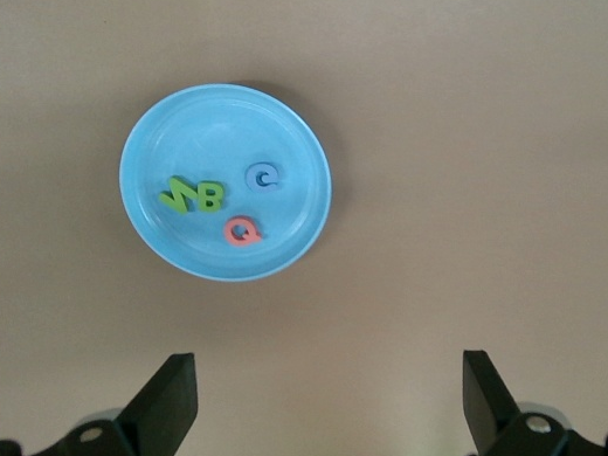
- the blue plate at <220, 152>_width: 20 cm
- depth to the blue plate at <220, 152>: 44 cm
